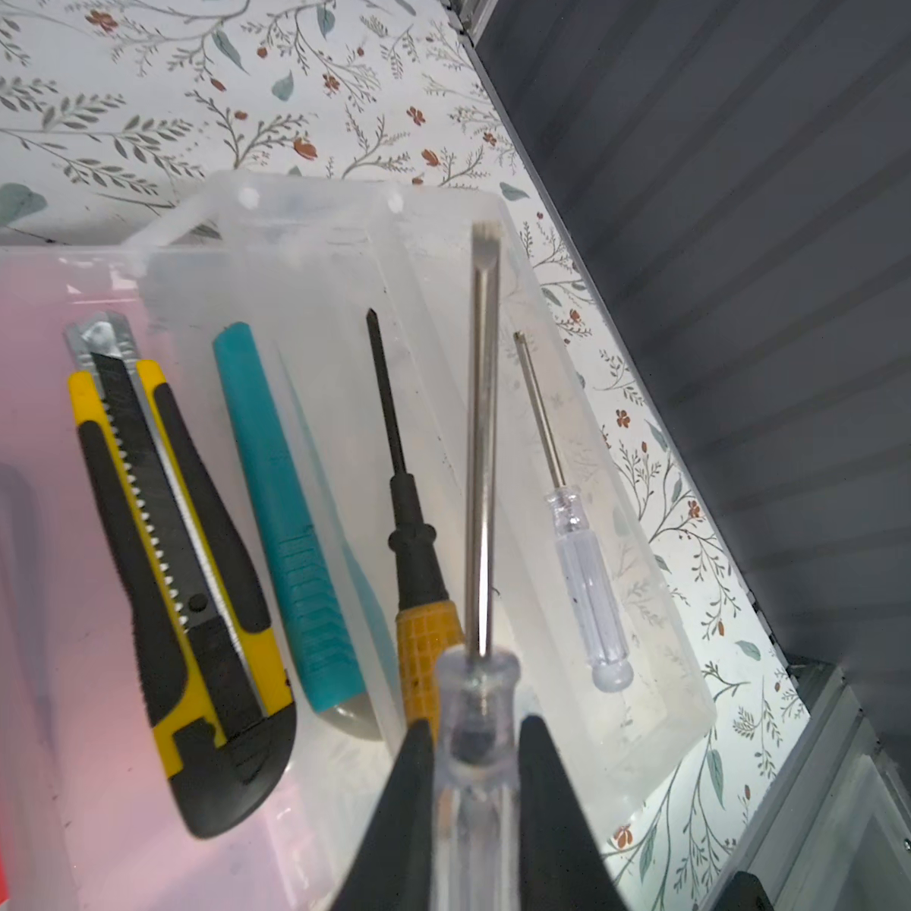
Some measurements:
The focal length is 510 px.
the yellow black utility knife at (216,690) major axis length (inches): 6.4
